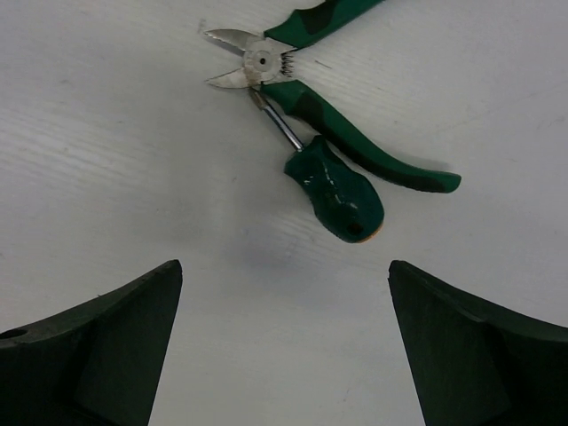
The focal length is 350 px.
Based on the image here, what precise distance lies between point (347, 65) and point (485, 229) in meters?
0.137

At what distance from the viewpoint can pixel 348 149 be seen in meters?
0.181

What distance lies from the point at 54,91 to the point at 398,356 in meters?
0.265

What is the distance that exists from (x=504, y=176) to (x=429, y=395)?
0.525 ft

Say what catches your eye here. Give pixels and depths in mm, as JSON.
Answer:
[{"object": "stubby green screwdriver", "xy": [337, 195], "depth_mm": 174}]

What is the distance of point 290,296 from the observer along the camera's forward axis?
0.729 ft

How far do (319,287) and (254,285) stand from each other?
0.137 ft

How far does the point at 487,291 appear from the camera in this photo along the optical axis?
0.792 ft

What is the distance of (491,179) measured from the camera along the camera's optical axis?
21.3 cm

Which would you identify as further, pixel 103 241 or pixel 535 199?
pixel 535 199

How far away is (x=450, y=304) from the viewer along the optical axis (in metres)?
0.094

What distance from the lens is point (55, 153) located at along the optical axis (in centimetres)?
17.6

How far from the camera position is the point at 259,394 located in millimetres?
246

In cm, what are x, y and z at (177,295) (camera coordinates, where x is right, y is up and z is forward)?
(-4.6, -3.3, 14.3)

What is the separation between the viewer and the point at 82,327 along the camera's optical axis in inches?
3.13

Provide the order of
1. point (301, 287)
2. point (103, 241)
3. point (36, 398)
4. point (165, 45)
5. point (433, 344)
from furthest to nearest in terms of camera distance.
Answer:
1. point (301, 287)
2. point (103, 241)
3. point (165, 45)
4. point (433, 344)
5. point (36, 398)

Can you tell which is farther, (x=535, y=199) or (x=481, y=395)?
(x=535, y=199)

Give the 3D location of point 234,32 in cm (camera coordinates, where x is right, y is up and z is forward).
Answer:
(-2.5, 8.5, 16.1)
